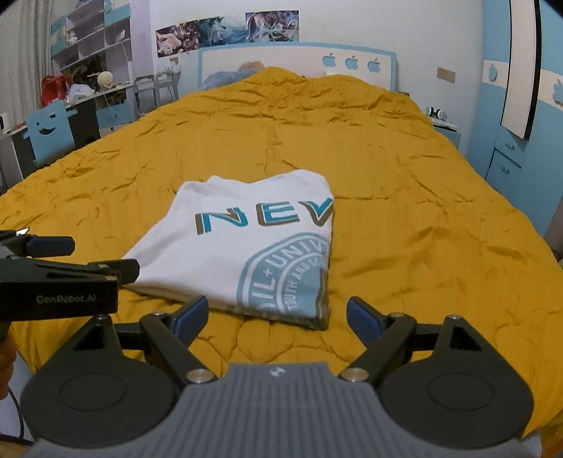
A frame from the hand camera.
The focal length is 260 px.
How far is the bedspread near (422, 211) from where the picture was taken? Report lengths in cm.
About 39.6 cm from the camera.

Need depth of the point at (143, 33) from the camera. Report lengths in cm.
About 157.0 cm from the camera.

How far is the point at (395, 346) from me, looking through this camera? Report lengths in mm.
The point at (395, 346) sits about 69 mm away.

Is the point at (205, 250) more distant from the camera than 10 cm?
yes

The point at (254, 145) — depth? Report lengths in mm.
Estimated at 714 mm.

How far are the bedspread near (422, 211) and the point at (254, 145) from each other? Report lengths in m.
It comes to 0.496 m.

